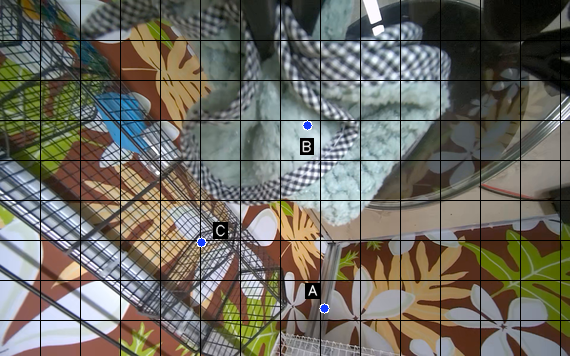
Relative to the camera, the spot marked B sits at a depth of 8.0cm.
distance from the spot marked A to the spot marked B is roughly 61.0cm
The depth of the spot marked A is 56.1cm.
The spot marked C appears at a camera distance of 38.4cm.
